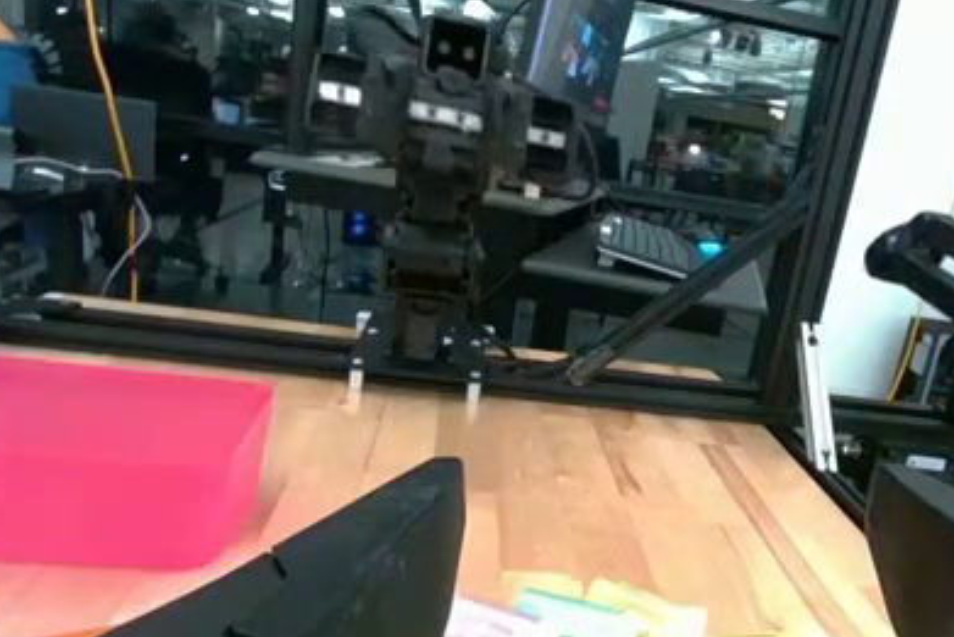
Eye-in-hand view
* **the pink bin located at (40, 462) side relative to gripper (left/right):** left
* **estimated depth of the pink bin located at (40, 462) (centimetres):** 37
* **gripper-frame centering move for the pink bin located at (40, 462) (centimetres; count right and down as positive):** [-28, 12]
